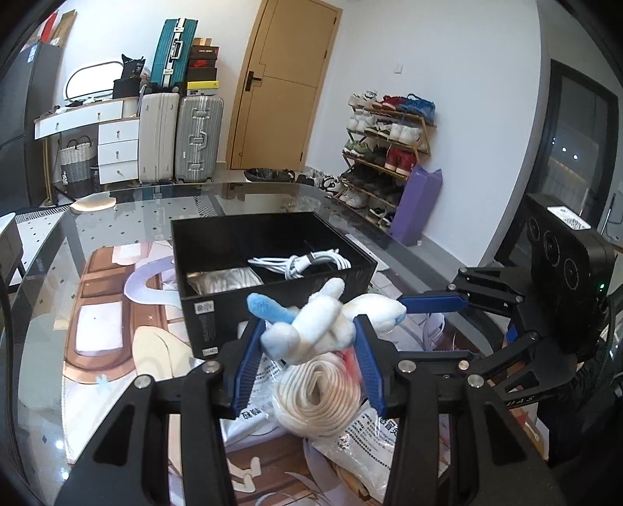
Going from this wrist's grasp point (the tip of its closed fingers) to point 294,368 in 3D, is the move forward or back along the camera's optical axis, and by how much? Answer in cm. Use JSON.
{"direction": "forward", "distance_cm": 3.6}

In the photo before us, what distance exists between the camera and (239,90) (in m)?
1.80

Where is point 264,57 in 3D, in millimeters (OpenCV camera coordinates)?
(-443, -1971, 1684)

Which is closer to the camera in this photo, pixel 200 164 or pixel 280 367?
pixel 280 367

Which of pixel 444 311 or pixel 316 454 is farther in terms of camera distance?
pixel 444 311

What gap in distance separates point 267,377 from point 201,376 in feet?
0.36

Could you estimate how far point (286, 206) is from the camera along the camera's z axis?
20.78 inches

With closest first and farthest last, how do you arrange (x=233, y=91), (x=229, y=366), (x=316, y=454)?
(x=229, y=366), (x=316, y=454), (x=233, y=91)

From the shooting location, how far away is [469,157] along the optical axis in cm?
121.2

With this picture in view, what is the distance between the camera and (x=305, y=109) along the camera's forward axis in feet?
7.46

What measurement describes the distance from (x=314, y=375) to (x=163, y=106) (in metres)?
1.89

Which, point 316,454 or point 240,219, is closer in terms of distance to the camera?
point 316,454

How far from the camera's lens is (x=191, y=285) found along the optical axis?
8.88 inches

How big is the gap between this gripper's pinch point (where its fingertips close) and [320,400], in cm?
6.9

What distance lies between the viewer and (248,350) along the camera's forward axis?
88mm

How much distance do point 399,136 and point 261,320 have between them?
1.61m

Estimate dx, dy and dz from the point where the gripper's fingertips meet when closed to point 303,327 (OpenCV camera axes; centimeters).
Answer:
(-0.3, -0.5, -2.7)

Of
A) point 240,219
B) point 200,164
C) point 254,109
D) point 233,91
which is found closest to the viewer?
point 240,219

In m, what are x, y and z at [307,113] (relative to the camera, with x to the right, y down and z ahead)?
(-0.033, -1.618, 2.321)

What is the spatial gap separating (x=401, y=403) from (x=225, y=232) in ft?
0.76

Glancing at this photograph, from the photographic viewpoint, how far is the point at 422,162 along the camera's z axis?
1.49m

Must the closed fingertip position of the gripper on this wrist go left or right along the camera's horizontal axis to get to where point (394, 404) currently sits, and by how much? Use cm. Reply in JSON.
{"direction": "right", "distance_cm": 2.7}

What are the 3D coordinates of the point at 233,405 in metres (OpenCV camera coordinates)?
(-0.025, 0.048, 0.064)

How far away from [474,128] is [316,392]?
1.72 meters

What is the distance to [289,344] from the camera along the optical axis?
9.6 cm

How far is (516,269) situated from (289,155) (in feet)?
8.85

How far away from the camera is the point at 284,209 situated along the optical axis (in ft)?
1.65
